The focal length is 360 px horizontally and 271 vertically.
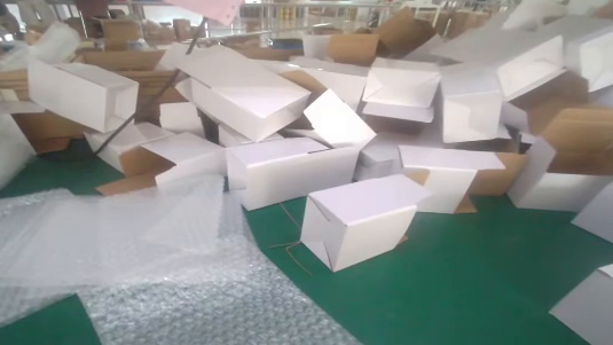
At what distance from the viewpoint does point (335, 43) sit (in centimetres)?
79.3

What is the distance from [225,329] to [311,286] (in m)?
0.124

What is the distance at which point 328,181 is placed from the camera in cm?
58.3

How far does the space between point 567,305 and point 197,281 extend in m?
0.383

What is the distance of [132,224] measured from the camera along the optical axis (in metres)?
0.437

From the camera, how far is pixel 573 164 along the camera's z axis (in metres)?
0.629

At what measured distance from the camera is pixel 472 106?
567mm

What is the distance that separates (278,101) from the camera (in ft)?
1.675

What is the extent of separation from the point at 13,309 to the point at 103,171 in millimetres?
447

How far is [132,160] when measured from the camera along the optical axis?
0.594 metres

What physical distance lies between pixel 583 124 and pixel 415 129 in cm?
22.8

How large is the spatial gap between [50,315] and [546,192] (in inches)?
26.32

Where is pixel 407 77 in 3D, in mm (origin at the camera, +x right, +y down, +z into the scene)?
(158, -200, 603)

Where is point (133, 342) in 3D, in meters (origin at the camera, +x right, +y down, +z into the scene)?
(-0.163, 0.212, 0.321)

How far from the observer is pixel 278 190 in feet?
1.766

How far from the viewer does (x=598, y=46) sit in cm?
58.8

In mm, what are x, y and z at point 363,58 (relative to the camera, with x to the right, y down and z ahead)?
(120, -323, 812)
